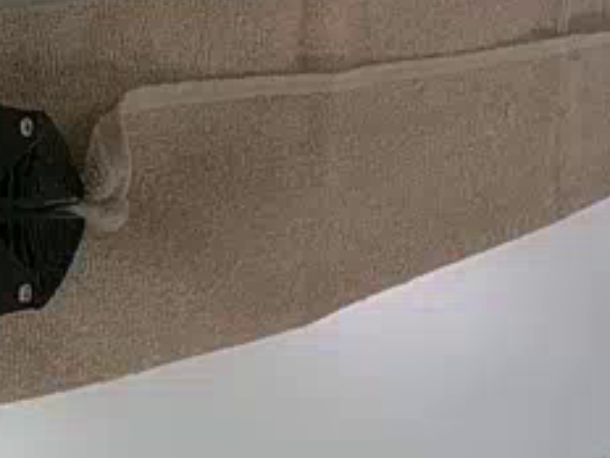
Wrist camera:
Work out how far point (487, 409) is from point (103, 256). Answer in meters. Just about 0.37m.
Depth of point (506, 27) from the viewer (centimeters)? Point (506, 27) sits about 34cm away.
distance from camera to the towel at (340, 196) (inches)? Looks like 12in.
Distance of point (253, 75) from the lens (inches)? About 11in from the camera.
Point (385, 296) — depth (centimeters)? The camera is 37cm from point (385, 296).
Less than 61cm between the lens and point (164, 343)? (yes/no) Yes
